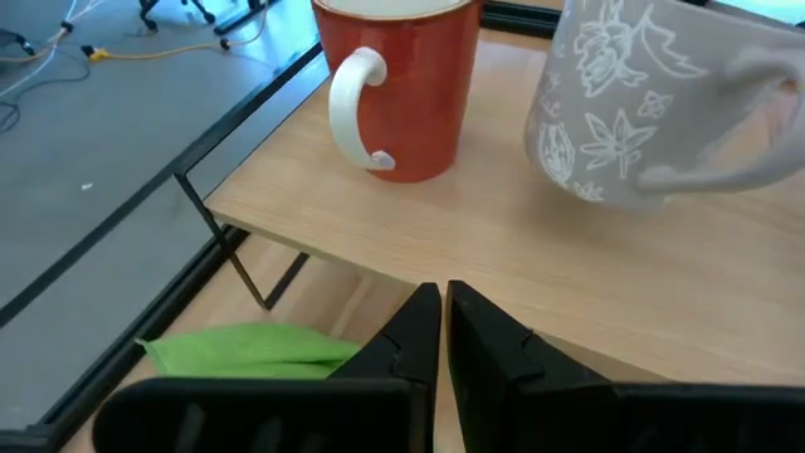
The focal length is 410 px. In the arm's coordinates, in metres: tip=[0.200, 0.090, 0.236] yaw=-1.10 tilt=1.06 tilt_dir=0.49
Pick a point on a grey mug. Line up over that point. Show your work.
Grey mug: pixel (630, 113)
Spot straight below the gripper: (438, 422)
Error right in the picture: about 0.082 m
Error up in the picture: about 0.085 m
Picture right, in the arm's axes = (cos(yaw), sin(yaw)) = (cos(-1.10), sin(-1.10)) = (0.454, -0.891)
Picture up, in the arm's axes = (-sin(yaw), cos(yaw)) = (0.891, 0.454)
Move = error right * picture right + error up * picture up = 0.082 * (0.454, -0.891) + 0.085 * (0.891, 0.454) = (0.113, -0.034) m
Target = tip + move = (0.200, 0.090) + (0.113, -0.034) = (0.313, 0.056) m
Length of the move = sqrt(0.113^2 + (-0.034)^2) = 0.118 m
Lined up already (within 0.02 m)? 0.118 >= 0.02, so no
